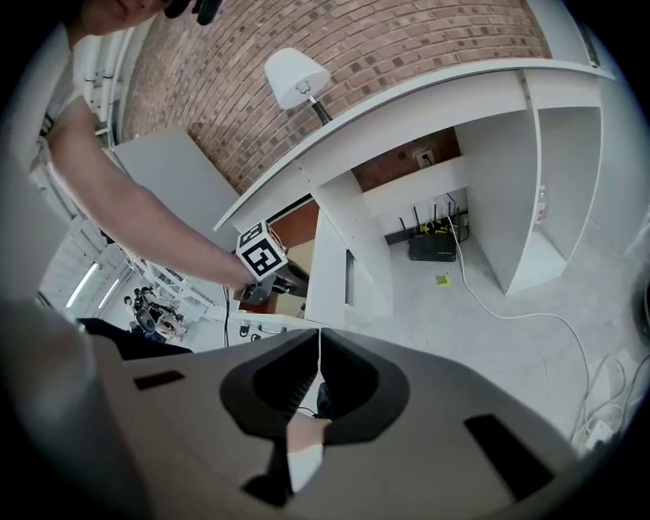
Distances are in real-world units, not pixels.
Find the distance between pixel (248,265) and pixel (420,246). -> 0.899 m
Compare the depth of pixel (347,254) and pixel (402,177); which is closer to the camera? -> Pixel (347,254)
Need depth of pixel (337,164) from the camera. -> 0.290 m
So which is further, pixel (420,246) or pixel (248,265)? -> Pixel (420,246)
